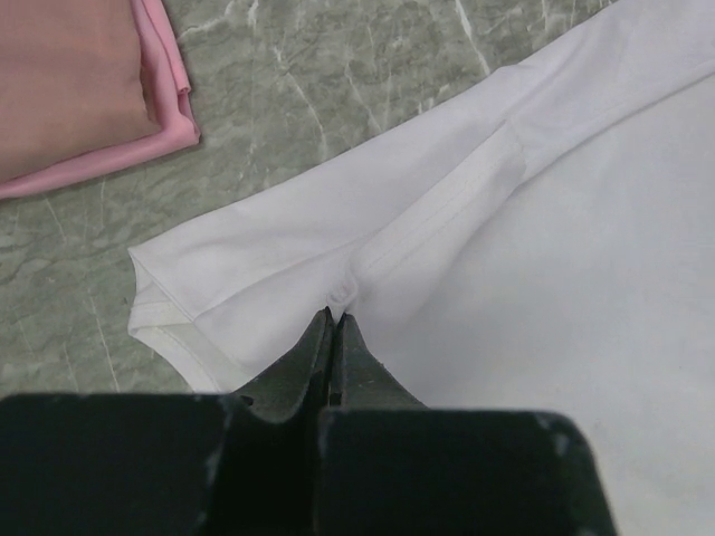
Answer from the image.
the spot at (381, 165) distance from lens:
11.2in
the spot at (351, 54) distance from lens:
11.5in
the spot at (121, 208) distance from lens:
10.6in
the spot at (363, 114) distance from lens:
11.4in
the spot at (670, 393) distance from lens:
11.3in
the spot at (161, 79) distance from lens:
10.3in
